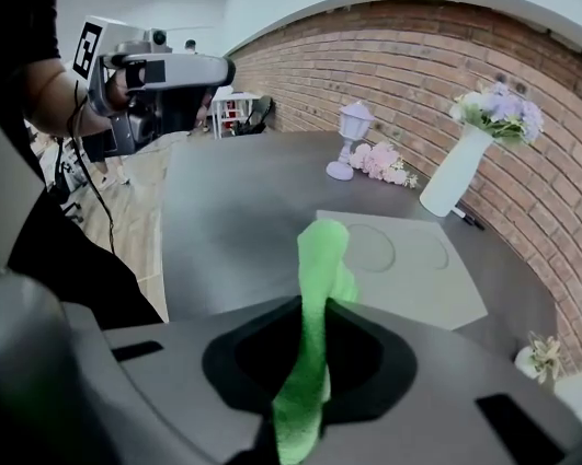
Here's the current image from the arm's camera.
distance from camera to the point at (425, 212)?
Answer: 0.340 metres.
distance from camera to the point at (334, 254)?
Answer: 0.111 metres.
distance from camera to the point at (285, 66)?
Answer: 0.987 metres.
